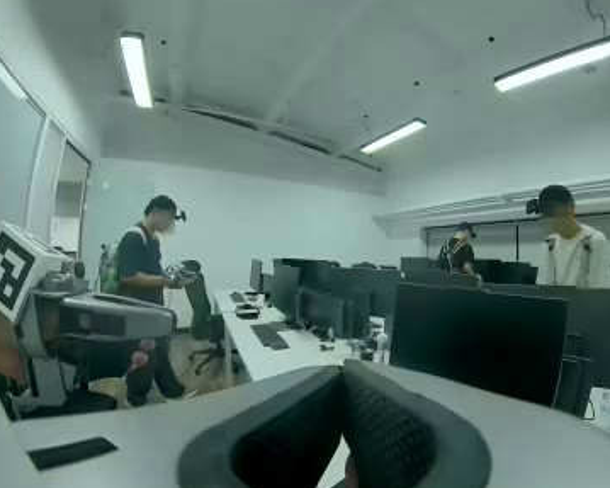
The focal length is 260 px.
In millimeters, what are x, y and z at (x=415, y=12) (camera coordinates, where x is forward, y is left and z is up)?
(1689, -931, 2115)

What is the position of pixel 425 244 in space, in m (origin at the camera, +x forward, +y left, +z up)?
(4.298, -2.172, -0.009)

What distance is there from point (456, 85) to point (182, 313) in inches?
182.73

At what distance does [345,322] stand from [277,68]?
2.98 meters

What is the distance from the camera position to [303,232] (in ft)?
13.69

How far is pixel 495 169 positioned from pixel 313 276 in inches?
113.40

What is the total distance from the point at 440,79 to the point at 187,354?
14.524 ft

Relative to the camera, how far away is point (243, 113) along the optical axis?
12.578 feet

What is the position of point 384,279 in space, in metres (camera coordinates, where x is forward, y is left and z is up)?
(1.490, -0.479, -0.220)

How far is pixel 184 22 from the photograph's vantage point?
6.401 ft

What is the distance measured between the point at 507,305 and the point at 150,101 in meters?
3.24

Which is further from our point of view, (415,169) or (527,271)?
(415,169)

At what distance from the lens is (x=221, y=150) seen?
3750 mm

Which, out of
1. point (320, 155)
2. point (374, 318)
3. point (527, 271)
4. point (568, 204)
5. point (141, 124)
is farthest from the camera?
point (320, 155)

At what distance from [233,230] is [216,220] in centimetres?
28.3

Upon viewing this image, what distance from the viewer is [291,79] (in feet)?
8.98

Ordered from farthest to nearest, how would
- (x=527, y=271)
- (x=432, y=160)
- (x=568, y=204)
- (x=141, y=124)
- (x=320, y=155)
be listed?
(x=320, y=155), (x=432, y=160), (x=141, y=124), (x=527, y=271), (x=568, y=204)

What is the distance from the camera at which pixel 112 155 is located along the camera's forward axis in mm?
3112

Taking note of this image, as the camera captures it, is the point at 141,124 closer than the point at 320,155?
Yes

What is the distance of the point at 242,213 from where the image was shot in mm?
3803

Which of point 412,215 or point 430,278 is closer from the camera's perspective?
point 430,278

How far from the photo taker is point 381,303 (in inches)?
59.21

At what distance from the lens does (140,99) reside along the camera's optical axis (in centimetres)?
229.1
